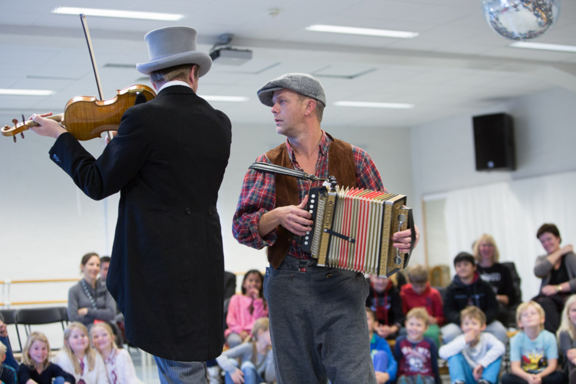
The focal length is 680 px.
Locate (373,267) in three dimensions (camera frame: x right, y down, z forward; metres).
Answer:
(0.30, 0.27, 2.40)

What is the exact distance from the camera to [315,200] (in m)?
2.38

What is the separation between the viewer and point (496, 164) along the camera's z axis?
10852 mm

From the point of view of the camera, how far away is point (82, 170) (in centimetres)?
204

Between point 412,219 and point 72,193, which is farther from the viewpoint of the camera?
point 72,193

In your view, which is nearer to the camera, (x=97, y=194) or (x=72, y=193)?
(x=97, y=194)

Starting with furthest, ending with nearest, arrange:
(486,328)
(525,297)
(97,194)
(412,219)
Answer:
(525,297) → (486,328) → (412,219) → (97,194)

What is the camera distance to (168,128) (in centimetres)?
208

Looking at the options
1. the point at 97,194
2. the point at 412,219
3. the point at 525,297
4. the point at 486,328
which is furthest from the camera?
the point at 525,297

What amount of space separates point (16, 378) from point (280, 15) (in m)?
4.03

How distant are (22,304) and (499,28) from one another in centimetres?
821

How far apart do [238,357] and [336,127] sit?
23.5 feet

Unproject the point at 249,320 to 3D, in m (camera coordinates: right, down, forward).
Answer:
(-0.40, 1.33, 7.01)

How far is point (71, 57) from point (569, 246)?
570 centimetres

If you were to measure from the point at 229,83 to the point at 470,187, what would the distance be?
5.07 m

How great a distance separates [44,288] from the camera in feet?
34.0

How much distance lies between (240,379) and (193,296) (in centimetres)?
415

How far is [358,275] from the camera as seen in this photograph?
259cm

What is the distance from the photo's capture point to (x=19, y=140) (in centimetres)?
1063

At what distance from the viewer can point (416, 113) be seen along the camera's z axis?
474 inches

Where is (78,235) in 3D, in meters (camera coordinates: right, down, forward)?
(-3.37, 0.71, 10.84)

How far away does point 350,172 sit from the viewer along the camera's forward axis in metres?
2.64

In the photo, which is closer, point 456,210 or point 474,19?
point 474,19
